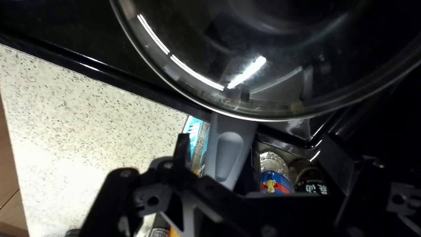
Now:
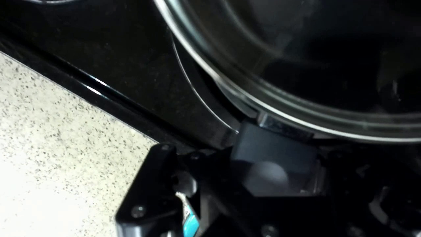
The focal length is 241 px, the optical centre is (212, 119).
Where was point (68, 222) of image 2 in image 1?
[92, 172]
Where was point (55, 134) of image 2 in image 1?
[62, 104]
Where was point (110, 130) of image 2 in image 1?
[104, 93]
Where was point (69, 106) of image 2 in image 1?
[67, 79]
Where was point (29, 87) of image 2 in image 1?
[31, 69]
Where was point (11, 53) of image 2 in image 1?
[9, 44]
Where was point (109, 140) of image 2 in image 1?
[105, 102]
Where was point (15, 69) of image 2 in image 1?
[15, 56]
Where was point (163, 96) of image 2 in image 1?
[133, 59]
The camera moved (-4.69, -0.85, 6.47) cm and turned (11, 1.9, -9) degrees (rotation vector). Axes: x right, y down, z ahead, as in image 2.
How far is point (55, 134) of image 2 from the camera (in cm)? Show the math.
Same point in image 1: (62, 104)
Lens distortion: small
Corrected for the turn = (62, 104) rotated by (-11, -1.9, 9) degrees = (52, 126)
Shift in y = 126 − 134 = -8 px, too small to triangulate
Depth by eye ≈ 31.7 cm
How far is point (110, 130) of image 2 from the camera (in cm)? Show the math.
Same point in image 1: (104, 93)
Lens distortion: small
Corrected for the turn = (104, 93) rotated by (-11, -1.9, 9) degrees = (97, 122)
Shift in x = 97 − 110 = -13 px
Pixels from centre = 97 − 212 = -115 px
Depth = (focal length × move right − pixels from centre × move ahead) ÷ shift = (241 × (-4.69) − (-115) × 6.47) ÷ (-13) = (-1130.29 − (-744.05)) ÷ (-13) = -386.24 ÷ (-13) = 29.7 cm
